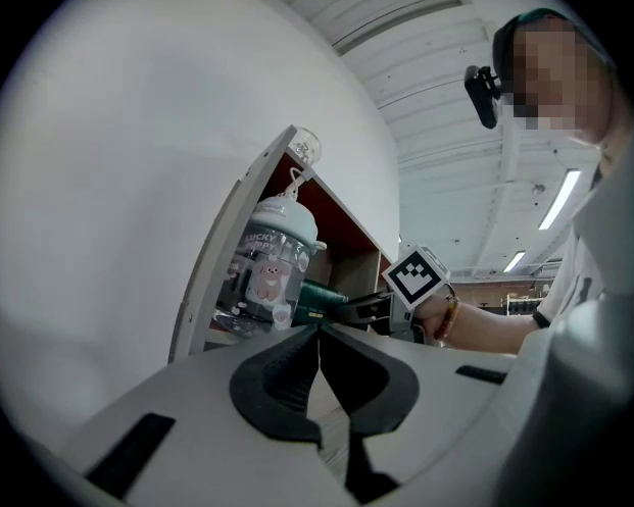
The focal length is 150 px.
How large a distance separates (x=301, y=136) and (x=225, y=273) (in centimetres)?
27.1

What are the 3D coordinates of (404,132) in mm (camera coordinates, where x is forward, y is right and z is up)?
(1286, 958, 1336)

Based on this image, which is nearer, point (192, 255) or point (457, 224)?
point (192, 255)

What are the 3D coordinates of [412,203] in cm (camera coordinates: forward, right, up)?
(227.0, 160.9, 84.2)

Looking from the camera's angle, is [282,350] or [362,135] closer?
[282,350]

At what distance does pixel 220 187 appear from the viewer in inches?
8.84

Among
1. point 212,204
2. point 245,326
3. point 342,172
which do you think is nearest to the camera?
point 245,326

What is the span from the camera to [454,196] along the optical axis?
5.916ft

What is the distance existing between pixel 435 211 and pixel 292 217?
3.036 m

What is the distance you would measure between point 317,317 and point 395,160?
5.308 ft

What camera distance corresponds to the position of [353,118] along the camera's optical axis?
647 millimetres

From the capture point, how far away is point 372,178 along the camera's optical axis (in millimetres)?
717

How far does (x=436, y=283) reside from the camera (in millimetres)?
163

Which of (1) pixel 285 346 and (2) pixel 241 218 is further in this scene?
(2) pixel 241 218

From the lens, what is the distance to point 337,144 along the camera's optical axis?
1.644 feet

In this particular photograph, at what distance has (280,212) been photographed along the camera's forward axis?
0.146m

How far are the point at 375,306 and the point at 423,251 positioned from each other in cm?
10.3

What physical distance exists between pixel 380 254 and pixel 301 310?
235 millimetres

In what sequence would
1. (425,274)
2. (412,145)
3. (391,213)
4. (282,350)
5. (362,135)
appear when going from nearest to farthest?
(282,350)
(425,274)
(362,135)
(391,213)
(412,145)

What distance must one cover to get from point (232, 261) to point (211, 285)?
0.092 feet

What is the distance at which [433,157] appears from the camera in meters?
1.426

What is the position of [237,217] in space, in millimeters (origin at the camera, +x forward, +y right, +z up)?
(122, -68, 31)

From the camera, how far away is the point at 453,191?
5.678 ft
